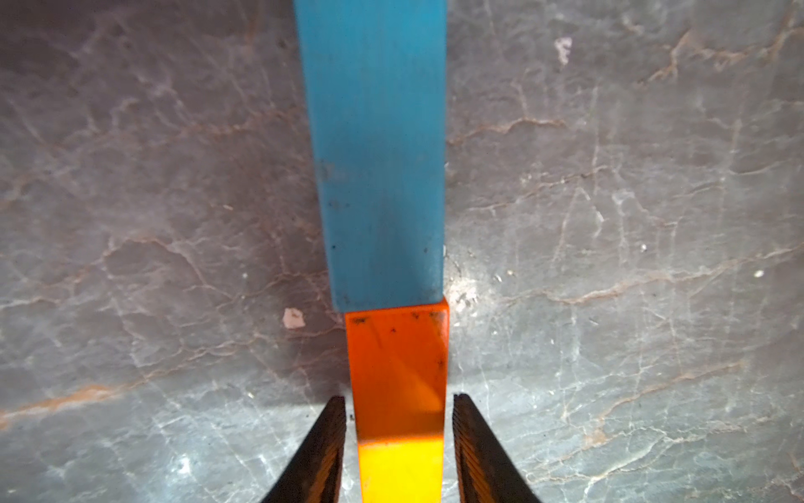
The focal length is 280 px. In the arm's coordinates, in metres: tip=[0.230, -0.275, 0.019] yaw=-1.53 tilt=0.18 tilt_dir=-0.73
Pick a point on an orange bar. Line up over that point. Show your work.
Orange bar: pixel (399, 383)
Going straight down, the gripper lands at: (399, 408)
Gap right in the image ≈ -0.001 m
Gap up in the image ≈ 0.017 m
Image right, in the arm's axes = (cos(yaw), sin(yaw)) = (cos(-1.53), sin(-1.53)) = (0.041, -0.999)
Image up, in the arm's axes = (-sin(yaw), cos(yaw)) = (0.999, 0.041)
Move = gap right × image right + gap up × image up = -0.001 × (0.041, -0.999) + 0.017 × (0.999, 0.041) = (0.017, 0.002) m
New position = tip + move = (0.230, -0.275) + (0.017, 0.002) = (0.247, -0.273) m
Length of the move = √(0.017² + 0.002²) = 0.017 m
Lined up already (within 0.02 m)? 0.017 < 0.02, so yes
